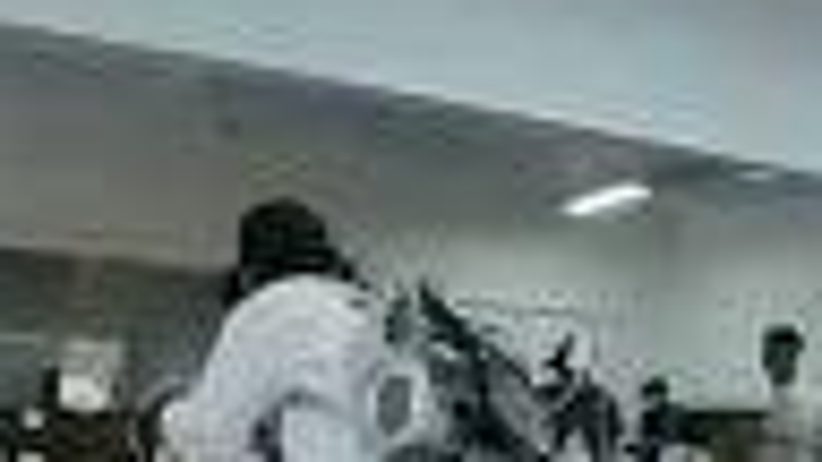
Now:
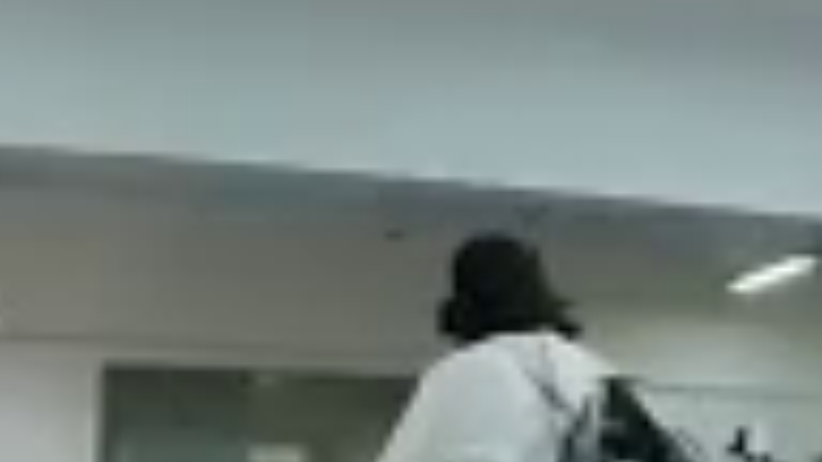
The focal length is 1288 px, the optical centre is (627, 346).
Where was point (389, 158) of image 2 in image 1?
[231, 43]
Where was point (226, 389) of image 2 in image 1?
[45, 272]
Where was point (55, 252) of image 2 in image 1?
out of view
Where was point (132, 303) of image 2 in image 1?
out of view
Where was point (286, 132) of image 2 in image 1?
[129, 8]
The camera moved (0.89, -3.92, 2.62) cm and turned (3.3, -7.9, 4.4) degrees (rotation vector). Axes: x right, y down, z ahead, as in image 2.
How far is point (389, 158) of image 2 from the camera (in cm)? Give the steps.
Same point in image 1: (231, 43)
Lens distortion: too large to triangulate
Depth ≈ 385.8 cm
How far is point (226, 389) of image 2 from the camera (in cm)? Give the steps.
Same point in image 1: (45, 272)
Lens distortion: too large to triangulate
Depth ≈ 526.6 cm
